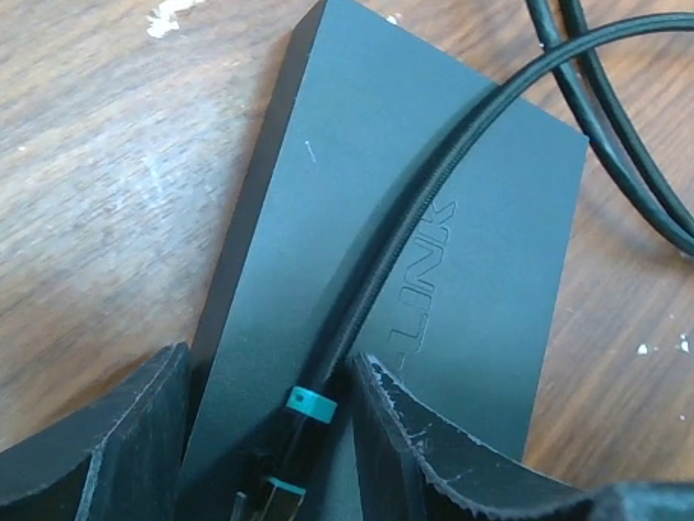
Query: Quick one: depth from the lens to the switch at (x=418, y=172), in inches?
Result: roughly 6 inches
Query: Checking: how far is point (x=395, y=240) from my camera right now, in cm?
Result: roughly 15 centimeters
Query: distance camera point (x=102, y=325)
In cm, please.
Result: roughly 15 centimeters
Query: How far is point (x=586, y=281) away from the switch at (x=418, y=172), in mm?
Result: roughly 106 millimeters
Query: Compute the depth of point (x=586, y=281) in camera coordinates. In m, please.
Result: roughly 0.23 meters
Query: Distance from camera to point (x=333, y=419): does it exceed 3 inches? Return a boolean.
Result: true
